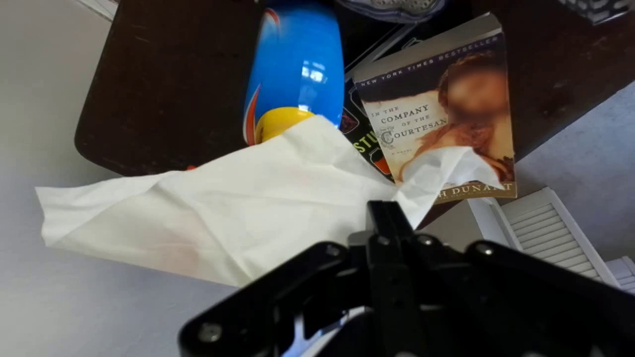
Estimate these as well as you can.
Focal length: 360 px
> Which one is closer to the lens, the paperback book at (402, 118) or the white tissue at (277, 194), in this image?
the white tissue
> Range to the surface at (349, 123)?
40.0 cm, roughly.
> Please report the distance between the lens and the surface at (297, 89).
25.2 cm or so.
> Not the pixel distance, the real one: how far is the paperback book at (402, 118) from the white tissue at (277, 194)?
Roughly 21.7 cm.
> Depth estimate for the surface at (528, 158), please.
Its depth is about 154.1 cm.
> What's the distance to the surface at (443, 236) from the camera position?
Roughly 145.6 cm.
